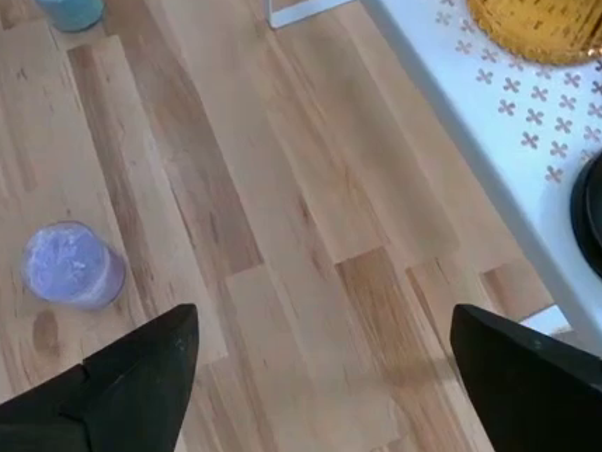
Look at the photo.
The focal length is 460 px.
### How much do I need to move up or down, in my own frame, to center the gripper on the white stand @ 292,13? In cm, please.
Just 10.5 cm up.

### Would you say the white stand @ 292,13 is left or right of the gripper?
Easy: left.

### From the tips of the fingers, how far forward along the approach axis is the white stand @ 292,13? In cm, please.
The white stand @ 292,13 is 33.2 cm ahead.

